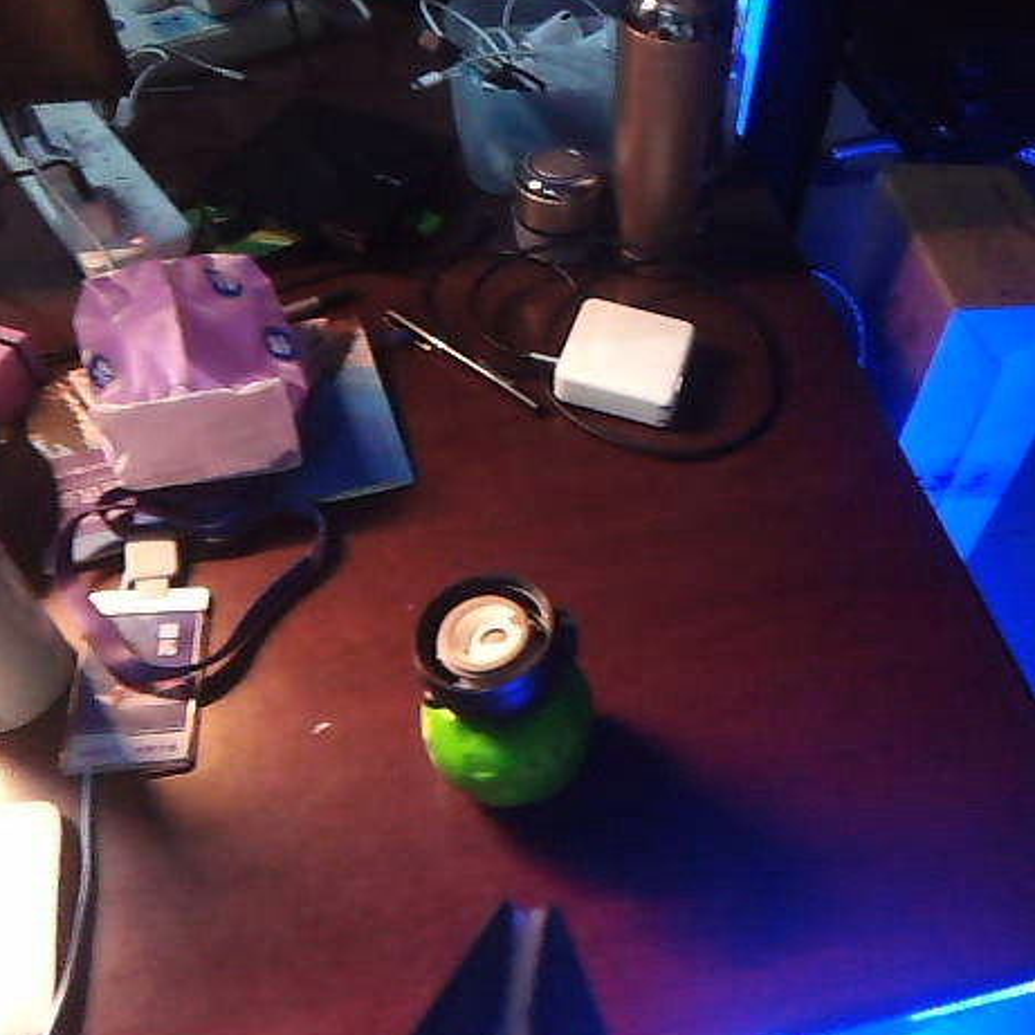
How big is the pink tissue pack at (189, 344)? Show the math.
Actual span ~ 13.7 cm
Edge pixels: (177, 258), (208, 479)
Apparent span = sqrt((208 - 177)**2 + (479 - 258)**2) = 223 px
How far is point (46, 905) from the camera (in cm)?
45.3
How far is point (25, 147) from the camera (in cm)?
68.7
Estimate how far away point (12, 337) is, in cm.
62.5
